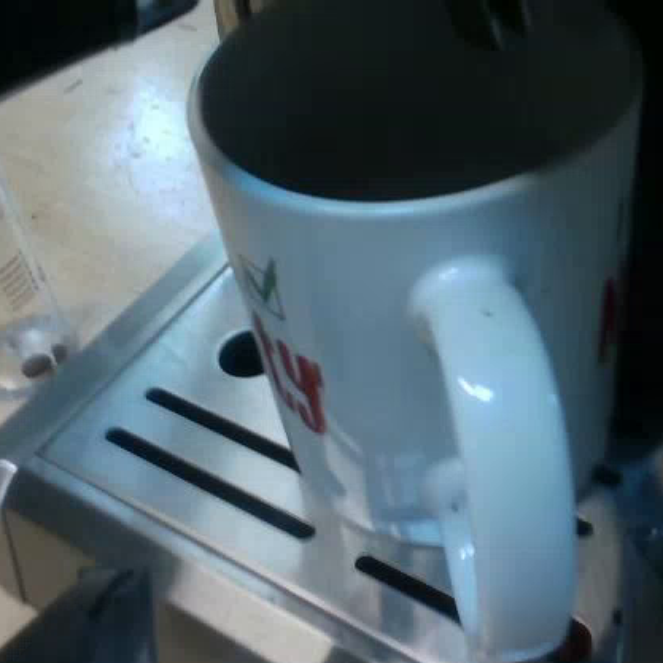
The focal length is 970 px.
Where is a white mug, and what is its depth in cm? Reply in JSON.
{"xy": [469, 388], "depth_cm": 13.4}
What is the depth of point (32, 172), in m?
0.436
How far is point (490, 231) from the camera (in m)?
0.147
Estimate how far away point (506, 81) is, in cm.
17.8
